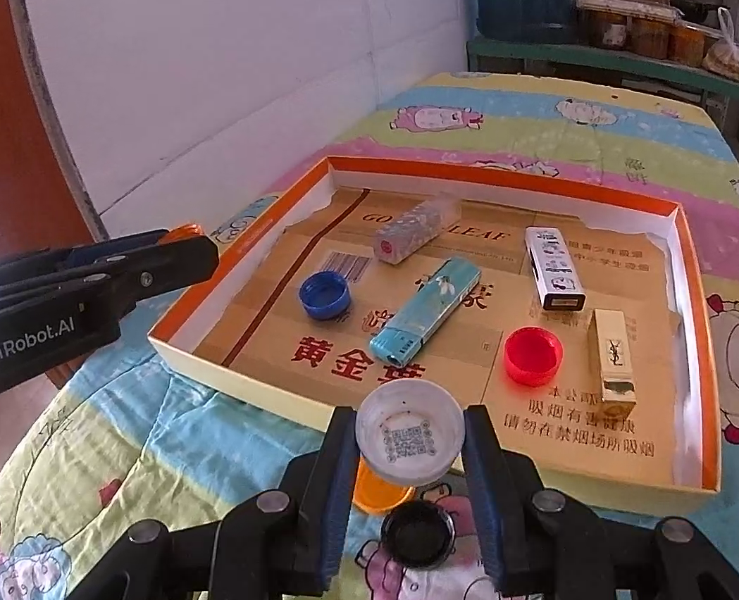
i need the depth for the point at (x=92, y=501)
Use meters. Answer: 0.191
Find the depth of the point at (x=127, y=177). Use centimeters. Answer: 29.1
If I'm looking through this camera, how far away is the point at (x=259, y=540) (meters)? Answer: 0.068
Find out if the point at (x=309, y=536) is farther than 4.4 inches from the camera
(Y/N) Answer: N
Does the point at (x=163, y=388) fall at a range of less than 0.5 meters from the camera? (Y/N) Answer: Y
